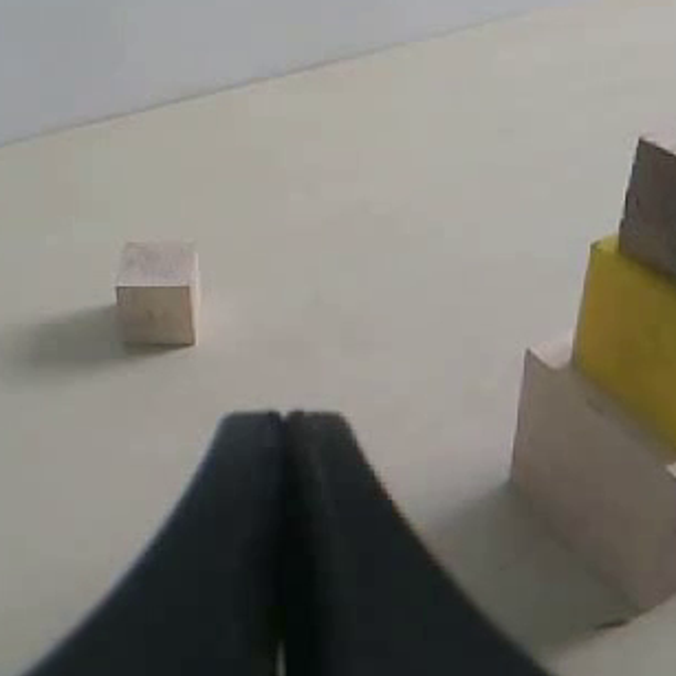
Query: gripper aperture needed for the tiny cube seen at 157,287? Tell me briefly.
Result: To grasp the tiny cube seen at 157,287, the gripper must open about 4.1cm.
Query: The tiny cube seen at 157,287 is how far from the camera? Tell me briefly.
Result: The tiny cube seen at 157,287 appears at a camera distance of 55.0cm.
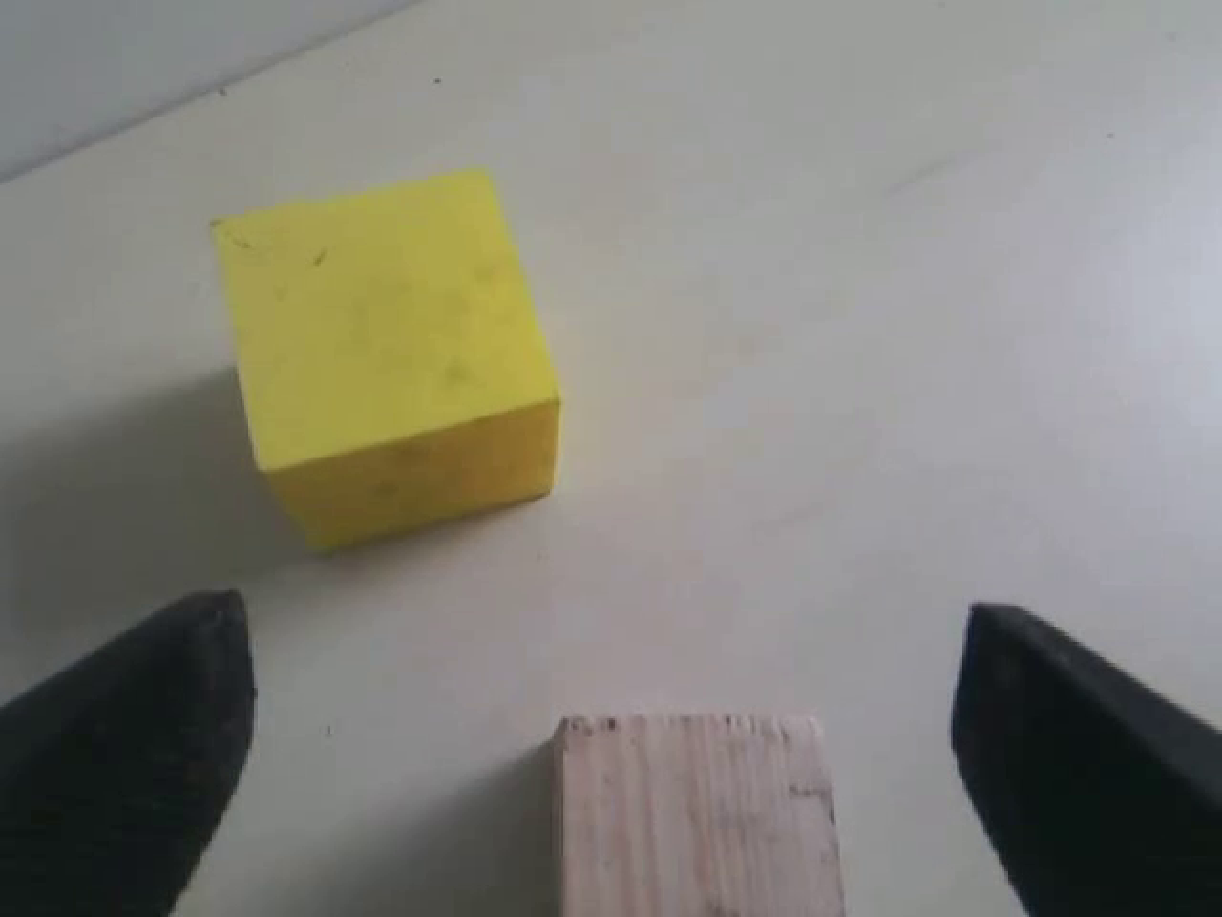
Query: gripper aperture needed for the yellow cube seen at 401,392? Tell me briefly.
Result: To grasp the yellow cube seen at 401,392, the gripper must open about 5.9cm.
Query: The yellow cube seen at 401,392 is how far from the camera? Tell me briefly.
Result: The yellow cube seen at 401,392 appears at a camera distance of 18.7cm.
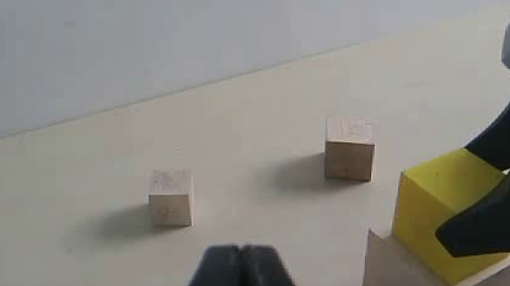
Query: The tiny cube seen at 170,187 is how far from the camera? Tell me briefly.
Result: The tiny cube seen at 170,187 appears at a camera distance of 57.8cm.
